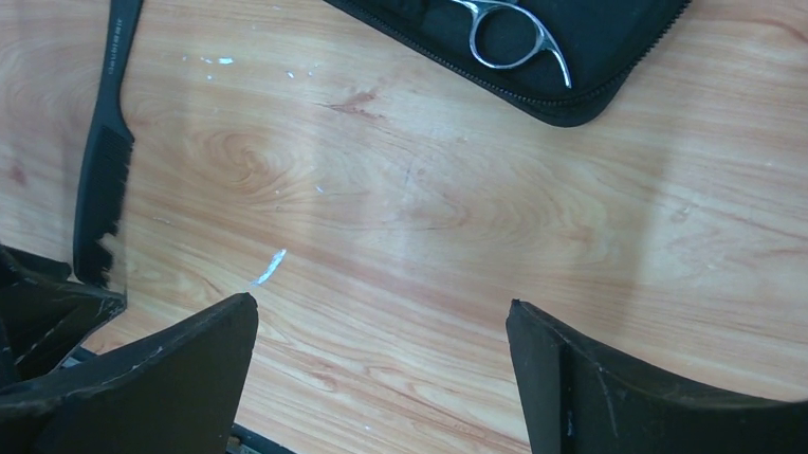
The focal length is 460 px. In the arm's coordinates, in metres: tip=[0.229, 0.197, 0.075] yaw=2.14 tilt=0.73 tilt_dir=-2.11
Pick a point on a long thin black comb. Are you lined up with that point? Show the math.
Long thin black comb: at (111, 140)
Spot straight below the gripper: (437, 260)
Offset right in the picture: about -0.199 m
Offset up in the picture: about 0.055 m
Picture right, in the arm's axes = (cos(yaw), sin(yaw)) = (cos(2.14), sin(2.14)) = (-0.539, 0.842)
Picture up, in the arm's axes = (-sin(yaw), cos(yaw)) = (-0.842, -0.539)
Move = offset right * picture right + offset up * picture up = -0.199 * (-0.539, 0.842) + 0.055 * (-0.842, -0.539) = (0.061, -0.197) m
New position = tip + move = (0.229, 0.197) + (0.061, -0.197) = (0.290, 0.000) m
Distance to move = sqrt(0.061^2 + (-0.197)^2) = 0.206 m
Lined up (within 0.02 m)? 0.206 >= 0.02, so no
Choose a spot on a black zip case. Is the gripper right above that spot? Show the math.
Black zip case: at (606, 32)
Spot straight below the gripper: (437, 260)
Offset right in the picture: about 0.062 m
Offset up in the picture: about 0.087 m
Picture right, in the arm's axes = (cos(yaw), sin(yaw)) = (cos(2.14), sin(2.14)) = (-0.539, 0.842)
Picture up, in the arm's axes = (-sin(yaw), cos(yaw)) = (-0.842, -0.539)
Move = offset right * picture right + offset up * picture up = 0.062 * (-0.539, 0.842) + 0.087 * (-0.842, -0.539) = (-0.107, 0.005) m
New position = tip + move = (0.229, 0.197) + (-0.107, 0.005) = (0.122, 0.202) m
Distance to move = sqrt((-0.107)^2 + 0.005^2) = 0.107 m
Lined up (within 0.02 m)? 0.107 >= 0.02, so no
